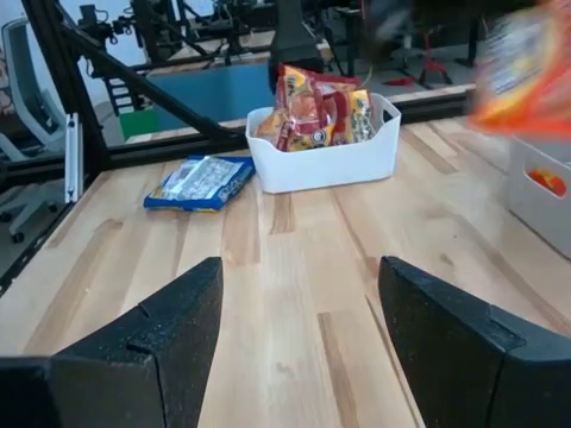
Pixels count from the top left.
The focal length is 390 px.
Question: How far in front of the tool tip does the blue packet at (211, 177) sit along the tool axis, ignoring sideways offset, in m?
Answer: 0.419 meters

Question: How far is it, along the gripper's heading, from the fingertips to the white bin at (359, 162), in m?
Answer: 0.379 meters

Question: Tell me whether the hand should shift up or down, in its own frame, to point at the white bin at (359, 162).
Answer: Down

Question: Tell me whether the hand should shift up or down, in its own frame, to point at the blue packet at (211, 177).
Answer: Down

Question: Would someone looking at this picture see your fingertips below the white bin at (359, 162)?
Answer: Yes

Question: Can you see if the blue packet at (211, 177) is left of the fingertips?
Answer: Yes

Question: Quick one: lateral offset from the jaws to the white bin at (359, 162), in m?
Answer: Right: 0.096 meters

